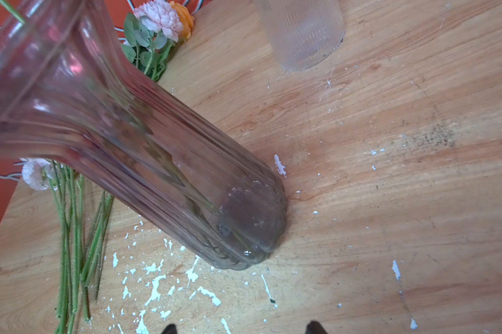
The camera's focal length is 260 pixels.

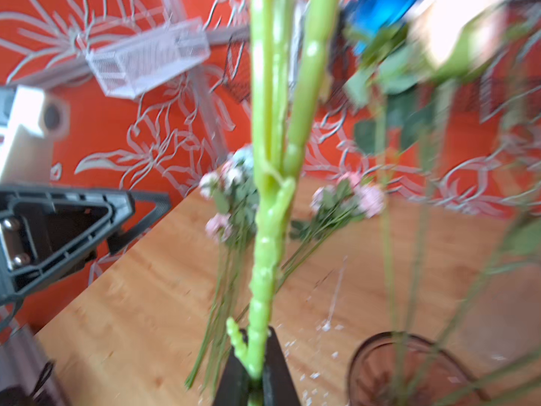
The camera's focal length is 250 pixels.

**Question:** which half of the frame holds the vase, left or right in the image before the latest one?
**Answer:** left

